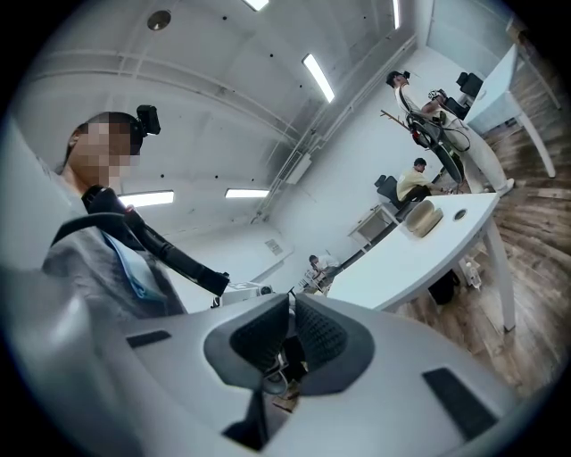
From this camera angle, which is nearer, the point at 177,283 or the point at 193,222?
the point at 177,283

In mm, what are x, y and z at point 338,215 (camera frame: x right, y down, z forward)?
(1313, -257, 3488)

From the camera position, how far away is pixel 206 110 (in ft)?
4.605

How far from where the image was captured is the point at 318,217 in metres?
3.768

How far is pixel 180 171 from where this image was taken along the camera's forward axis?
178.5 cm

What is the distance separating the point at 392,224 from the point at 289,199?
290.3cm

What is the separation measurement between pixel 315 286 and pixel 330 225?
171.0 centimetres

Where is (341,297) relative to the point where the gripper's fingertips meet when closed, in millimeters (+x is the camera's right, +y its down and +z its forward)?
(282, 333, 536)

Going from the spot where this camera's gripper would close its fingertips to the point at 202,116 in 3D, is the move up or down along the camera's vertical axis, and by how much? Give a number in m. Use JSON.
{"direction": "up", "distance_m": 1.646}

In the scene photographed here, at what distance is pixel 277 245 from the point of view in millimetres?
4140

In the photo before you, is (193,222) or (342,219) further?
(342,219)

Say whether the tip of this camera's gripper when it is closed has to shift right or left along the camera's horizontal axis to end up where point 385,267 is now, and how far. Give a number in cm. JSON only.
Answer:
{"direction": "right", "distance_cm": 44.2}

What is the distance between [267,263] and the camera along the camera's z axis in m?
3.436

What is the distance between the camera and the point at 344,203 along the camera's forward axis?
3.340m

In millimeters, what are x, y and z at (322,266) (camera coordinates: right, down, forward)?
(818, 1024, 3216)

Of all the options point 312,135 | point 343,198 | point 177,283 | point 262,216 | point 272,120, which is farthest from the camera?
point 262,216

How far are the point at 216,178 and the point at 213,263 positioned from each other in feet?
5.848

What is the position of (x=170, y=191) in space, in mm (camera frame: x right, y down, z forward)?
(-1553, -442, 1406)

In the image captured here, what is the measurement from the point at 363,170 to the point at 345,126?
1288 mm

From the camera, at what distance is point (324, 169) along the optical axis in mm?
3423

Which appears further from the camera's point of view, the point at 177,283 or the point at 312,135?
the point at 312,135

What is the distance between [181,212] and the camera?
224.2 cm

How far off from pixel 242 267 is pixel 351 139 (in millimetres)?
4128

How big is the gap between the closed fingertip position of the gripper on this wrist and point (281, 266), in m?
3.740

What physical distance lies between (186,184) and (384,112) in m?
3.333

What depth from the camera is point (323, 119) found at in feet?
9.492

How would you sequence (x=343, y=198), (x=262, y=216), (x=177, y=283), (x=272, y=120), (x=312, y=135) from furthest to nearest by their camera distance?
(x=262, y=216) → (x=343, y=198) → (x=312, y=135) → (x=272, y=120) → (x=177, y=283)
